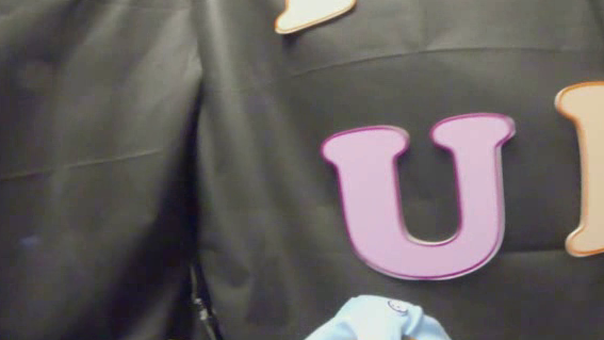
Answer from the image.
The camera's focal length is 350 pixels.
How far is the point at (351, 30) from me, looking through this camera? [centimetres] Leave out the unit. 57.6
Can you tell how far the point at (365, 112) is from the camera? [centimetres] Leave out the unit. 56.4
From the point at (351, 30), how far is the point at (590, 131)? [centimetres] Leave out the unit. 44.5
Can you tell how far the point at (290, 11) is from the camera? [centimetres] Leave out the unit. 62.1
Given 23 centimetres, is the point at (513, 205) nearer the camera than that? No
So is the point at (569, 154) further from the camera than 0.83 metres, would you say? No
